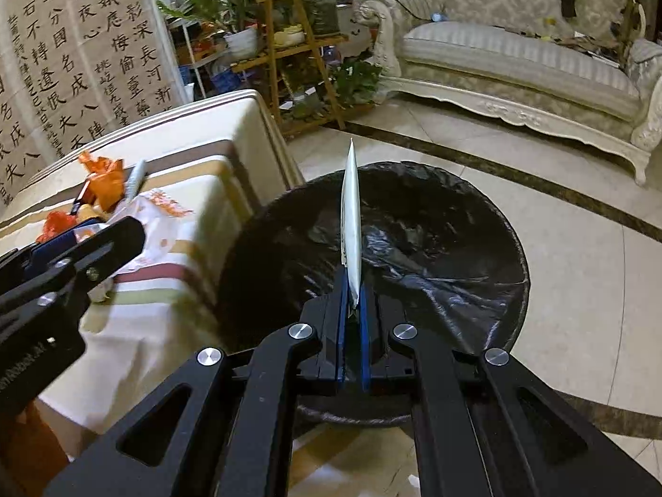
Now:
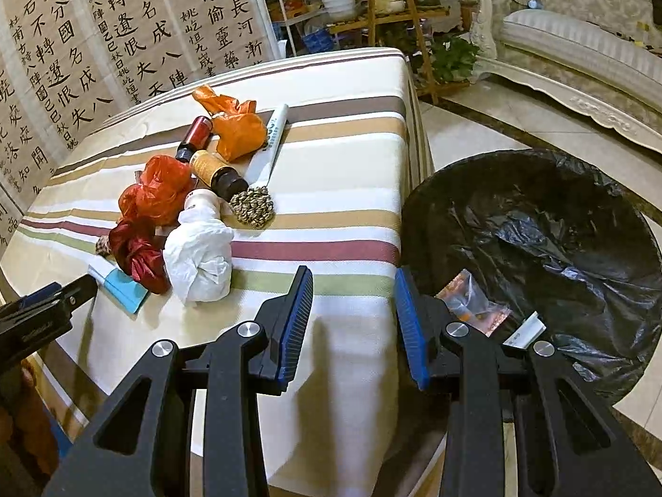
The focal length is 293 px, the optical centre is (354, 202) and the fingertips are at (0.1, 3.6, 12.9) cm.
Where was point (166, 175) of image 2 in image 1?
[58, 226]
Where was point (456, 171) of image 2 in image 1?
[296, 195]
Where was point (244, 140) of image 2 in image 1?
[108, 195]
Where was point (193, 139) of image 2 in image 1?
[85, 194]
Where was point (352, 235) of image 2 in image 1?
[160, 261]
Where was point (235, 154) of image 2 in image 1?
[106, 205]
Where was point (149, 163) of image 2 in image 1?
[47, 218]
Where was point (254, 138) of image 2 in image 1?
[115, 192]
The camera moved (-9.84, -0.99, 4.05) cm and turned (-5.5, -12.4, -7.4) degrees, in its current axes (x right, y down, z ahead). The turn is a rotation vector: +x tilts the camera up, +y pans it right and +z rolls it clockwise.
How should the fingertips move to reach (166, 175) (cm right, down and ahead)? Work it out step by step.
In image 1: (58, 226)
Lens distortion: too large to triangulate
Estimated depth ≈ 17.5 cm
Right of the camera ≈ -13.3 cm
Down from the camera ≈ -1.9 cm
From the fingertips = (right, down, depth) − fingertips = (-13.3, -1.9, 17.5) − (0.1, 3.6, 12.9) = (-13.4, -5.5, 4.6) cm
Between the fingers? no
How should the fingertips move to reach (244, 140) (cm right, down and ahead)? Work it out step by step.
In image 1: (108, 195)
Lens distortion: too large to triangulate
Estimated depth ≈ 20.8 cm
Right of the camera ≈ -8.4 cm
Down from the camera ≈ -4.7 cm
From the fingertips = (right, down, depth) − fingertips = (-8.4, -4.7, 20.8) − (0.1, 3.6, 12.9) = (-8.5, -8.3, 7.9) cm
Between the fingers? no
